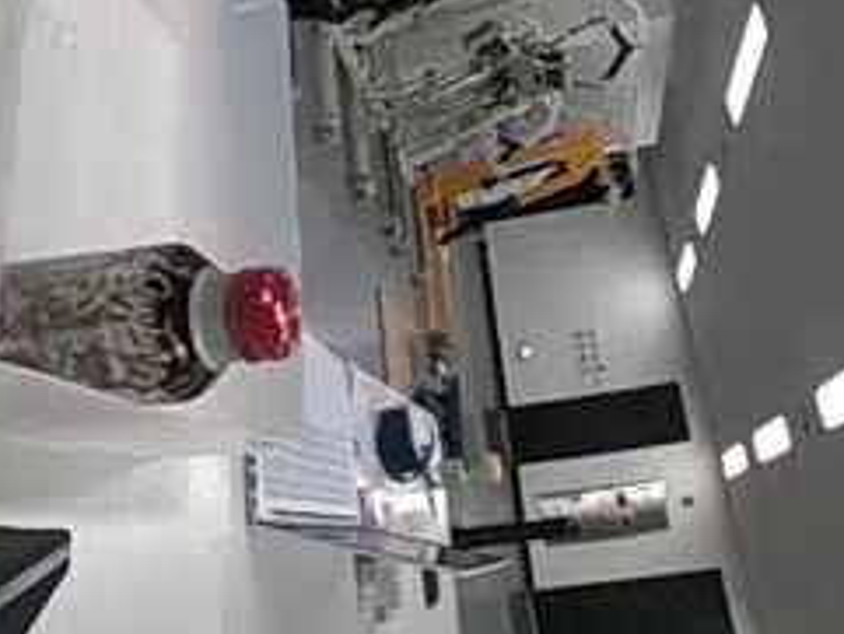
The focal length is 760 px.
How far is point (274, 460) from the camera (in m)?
0.85
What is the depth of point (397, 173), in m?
5.55
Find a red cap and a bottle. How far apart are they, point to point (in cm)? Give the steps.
Red cap: pixel (264, 317), depth ~ 29.3 cm
Bottle: pixel (131, 324), depth ~ 28.3 cm
Offset in the image plane ~ 4.7 cm
Depth offset = 29.3 - 28.3 = 1.0 cm
Total distance = sqrt(offset in the image plane**2 + depth offset**2) = sqrt(4.7**2 + 1.0**2) = 4.8 cm
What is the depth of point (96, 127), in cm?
44.9
